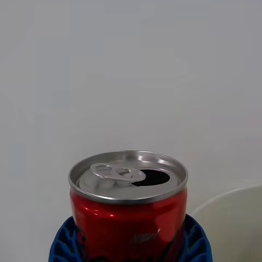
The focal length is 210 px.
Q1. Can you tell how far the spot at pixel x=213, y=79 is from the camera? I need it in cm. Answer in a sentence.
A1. Relative to the camera, the spot at pixel x=213, y=79 sits at a depth of 31.1 cm.

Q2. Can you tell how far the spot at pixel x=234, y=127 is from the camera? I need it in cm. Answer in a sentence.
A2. Relative to the camera, the spot at pixel x=234, y=127 sits at a depth of 31.9 cm.

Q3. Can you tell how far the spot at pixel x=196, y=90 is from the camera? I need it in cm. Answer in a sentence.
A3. Relative to the camera, the spot at pixel x=196, y=90 sits at a depth of 32.2 cm.

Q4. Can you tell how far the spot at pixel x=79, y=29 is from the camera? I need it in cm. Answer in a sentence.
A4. Relative to the camera, the spot at pixel x=79, y=29 sits at a depth of 35.7 cm.

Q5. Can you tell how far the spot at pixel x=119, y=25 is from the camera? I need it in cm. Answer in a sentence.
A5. Relative to the camera, the spot at pixel x=119, y=25 sits at a depth of 33.5 cm.

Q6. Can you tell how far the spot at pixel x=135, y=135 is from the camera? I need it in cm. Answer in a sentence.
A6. Relative to the camera, the spot at pixel x=135, y=135 sits at a depth of 37.3 cm.

